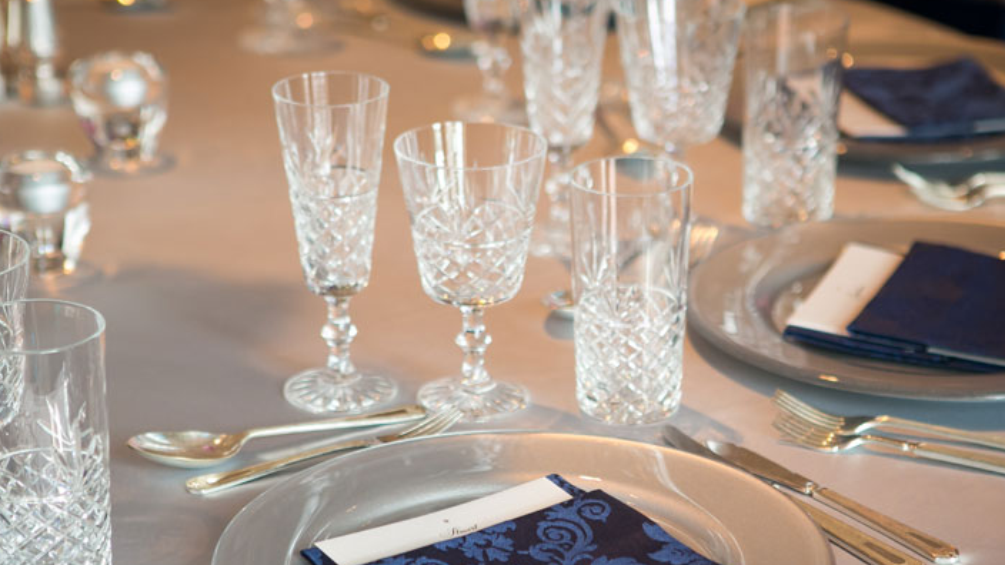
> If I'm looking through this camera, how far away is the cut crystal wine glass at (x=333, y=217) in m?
1.23 m
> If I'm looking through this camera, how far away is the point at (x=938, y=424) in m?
1.20 m
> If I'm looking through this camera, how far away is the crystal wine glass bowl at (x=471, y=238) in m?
1.18 m
